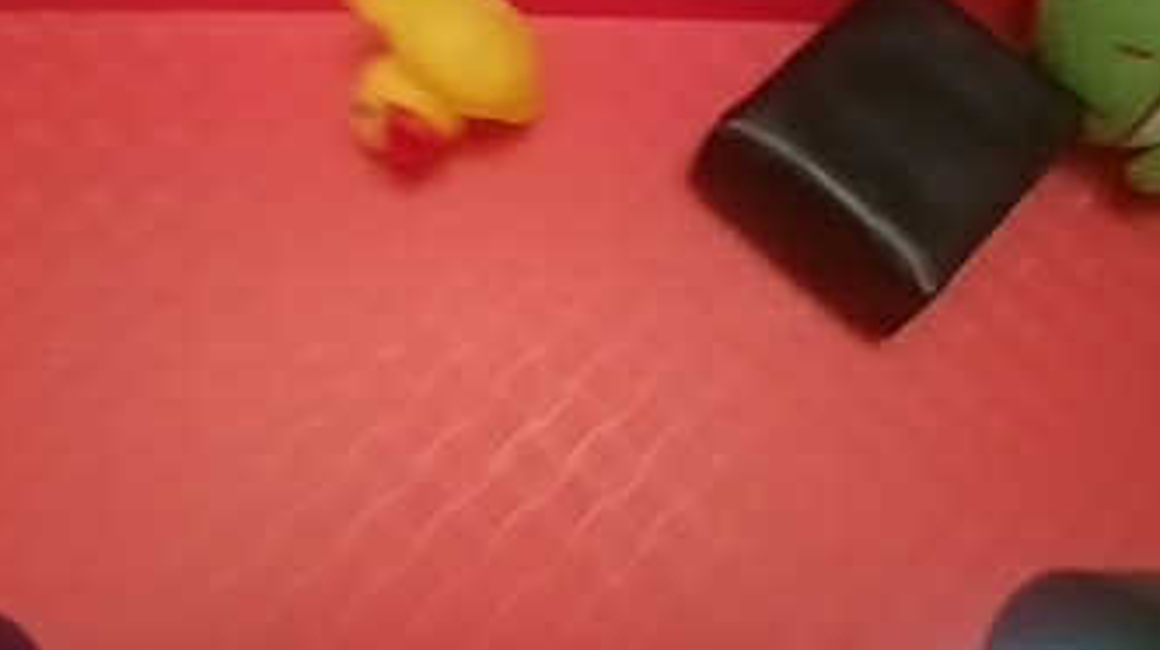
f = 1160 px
Input: Quick check: width of the black block at pixel 906,127? Answer in m. Answer in JSON.
Output: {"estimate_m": 0.049}
Input: Please report the distance between the lens and the red tray at pixel 511,592. Answer in m. Answer in JSON.
Output: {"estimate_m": 0.180}
